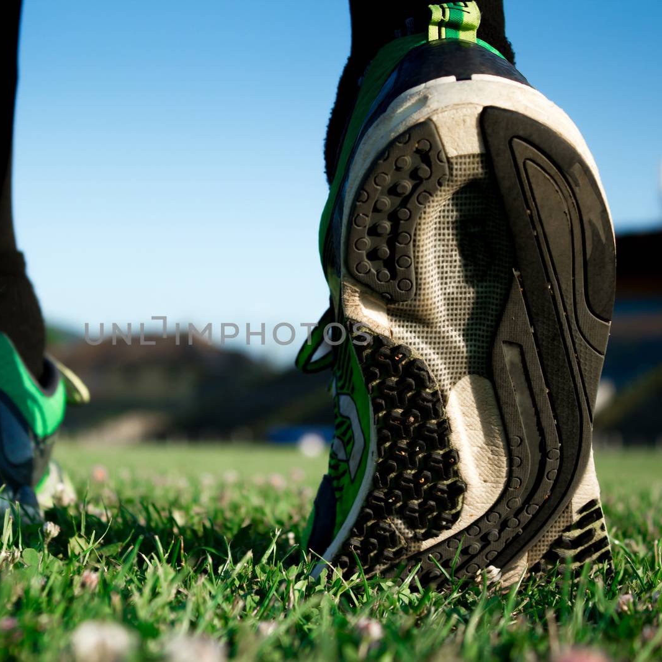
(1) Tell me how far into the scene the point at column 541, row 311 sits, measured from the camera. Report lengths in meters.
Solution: Approximately 0.420 m.
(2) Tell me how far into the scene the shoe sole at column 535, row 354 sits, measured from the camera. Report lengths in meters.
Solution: Approximately 0.424 m.
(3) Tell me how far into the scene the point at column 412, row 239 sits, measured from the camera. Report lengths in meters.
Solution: Approximately 0.415 m.
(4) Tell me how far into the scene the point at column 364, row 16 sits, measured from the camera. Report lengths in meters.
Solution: Approximately 0.482 m.
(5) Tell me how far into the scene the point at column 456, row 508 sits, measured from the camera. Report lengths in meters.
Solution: Approximately 0.424 m.
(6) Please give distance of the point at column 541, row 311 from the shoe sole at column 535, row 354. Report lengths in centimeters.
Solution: Approximately 1.8 cm.
